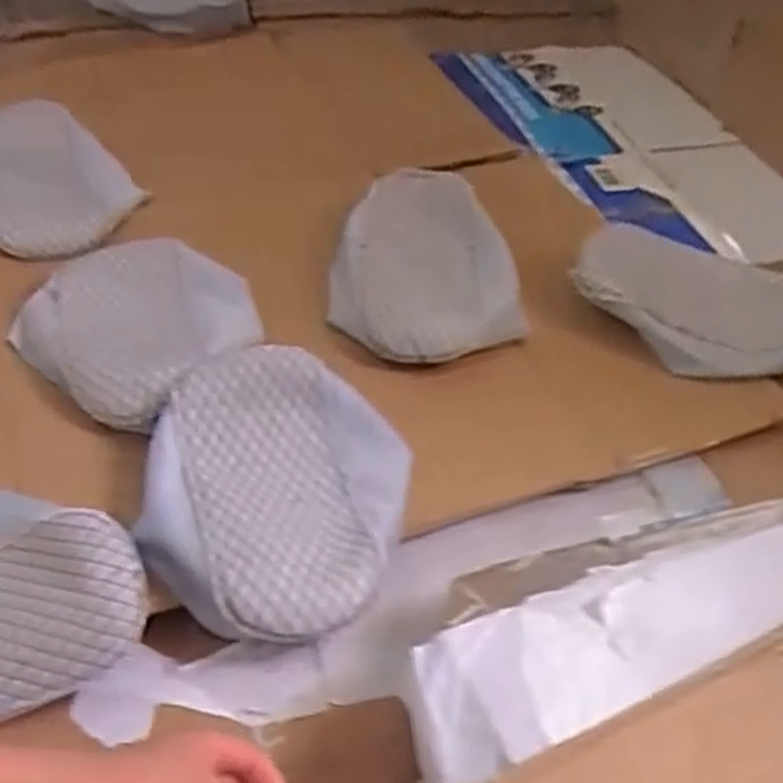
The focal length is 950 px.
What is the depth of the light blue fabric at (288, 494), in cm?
85.7
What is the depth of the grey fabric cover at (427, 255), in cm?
112.0
